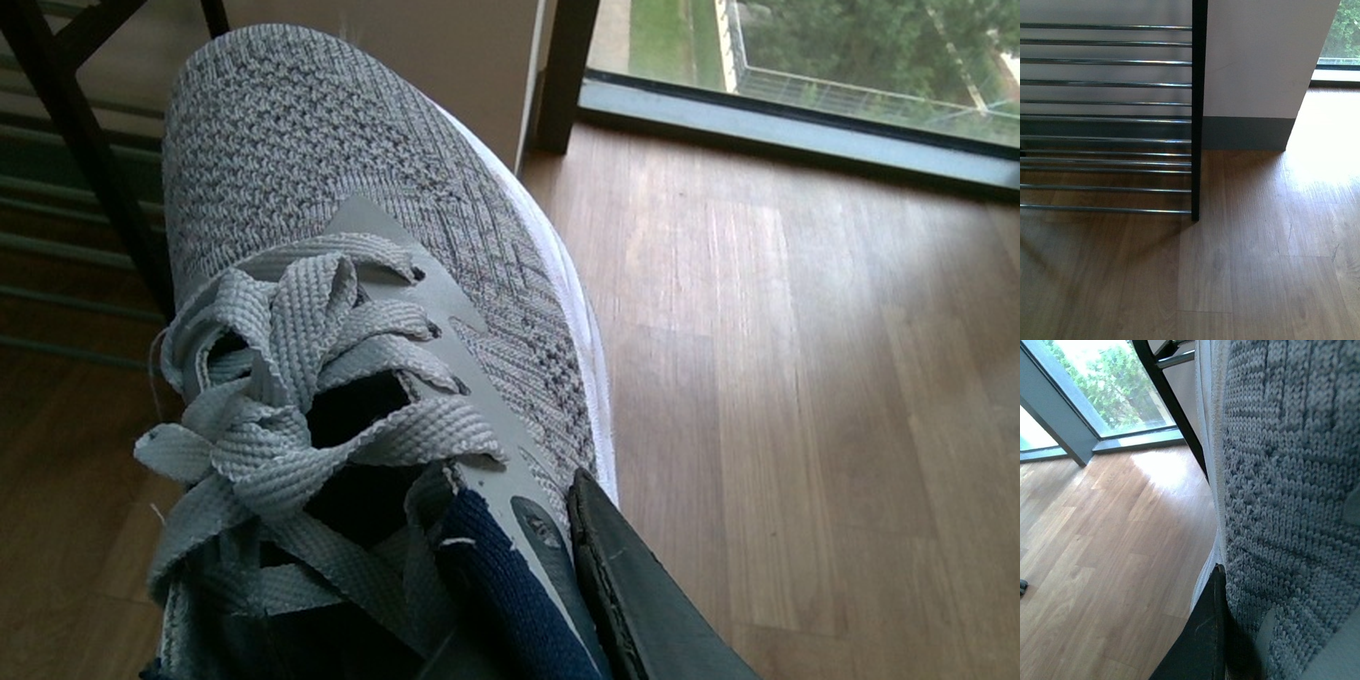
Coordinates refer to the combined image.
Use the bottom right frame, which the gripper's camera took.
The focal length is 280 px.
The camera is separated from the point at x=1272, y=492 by 62 mm.
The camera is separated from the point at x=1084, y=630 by 851 mm.
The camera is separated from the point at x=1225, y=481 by 76 mm.
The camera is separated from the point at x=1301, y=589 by 61 mm.
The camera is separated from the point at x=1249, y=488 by 67 mm.
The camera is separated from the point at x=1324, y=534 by 58 mm.
